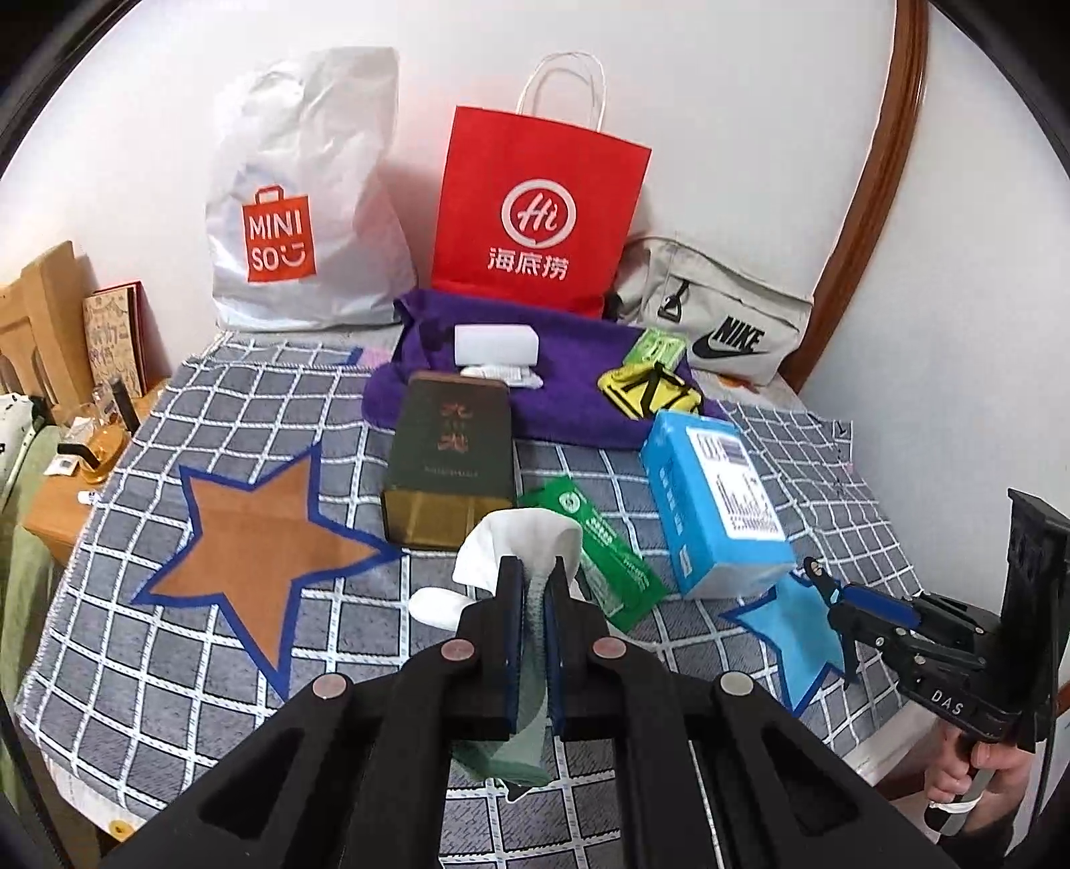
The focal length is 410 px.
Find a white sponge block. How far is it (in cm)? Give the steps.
Pixel: (477, 342)
Endpoints: (454, 344), (538, 344)
Apparent size = 538 − 454 = 84 px
Actual size ≈ 8.1 cm
Distance from the camera = focal length × actual size ÷ apparent size = 410 × 8.1 ÷ 84 = 39.5 cm
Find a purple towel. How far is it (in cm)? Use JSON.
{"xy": [577, 348], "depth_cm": 50.3}
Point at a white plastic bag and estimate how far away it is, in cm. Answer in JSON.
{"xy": [306, 239], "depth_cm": 31.4}
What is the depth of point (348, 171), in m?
0.283
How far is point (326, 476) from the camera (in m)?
0.288
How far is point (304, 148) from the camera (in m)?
0.250
